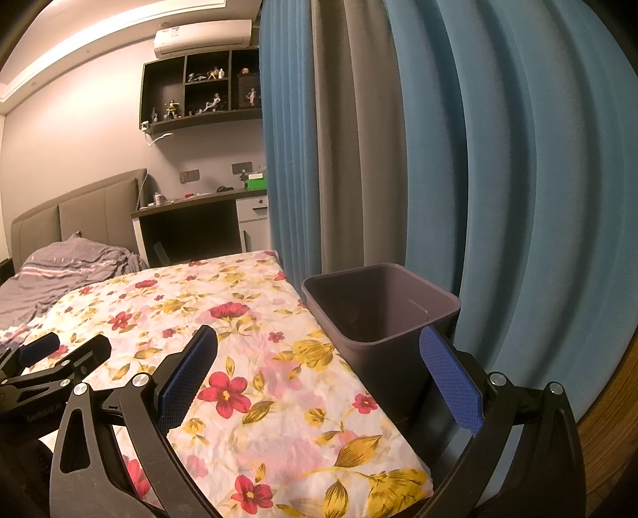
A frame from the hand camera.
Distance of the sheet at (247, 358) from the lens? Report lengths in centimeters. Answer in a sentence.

From the viewpoint of this photo, the sheet at (247, 358) is 33.6 centimeters away.

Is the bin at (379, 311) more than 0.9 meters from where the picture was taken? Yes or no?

no

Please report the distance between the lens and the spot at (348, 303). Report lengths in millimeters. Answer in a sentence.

The distance from the camera to the spot at (348, 303) is 538 millimeters.

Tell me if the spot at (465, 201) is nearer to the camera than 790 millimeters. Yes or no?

yes

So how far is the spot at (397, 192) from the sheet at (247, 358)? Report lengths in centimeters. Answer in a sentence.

In the real scene, the spot at (397, 192) and the sheet at (247, 358) are separated by 43.2 centimeters, point to point.

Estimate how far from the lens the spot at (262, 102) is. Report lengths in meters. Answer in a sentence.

The range from the camera to the spot at (262, 102) is 1.300 meters.

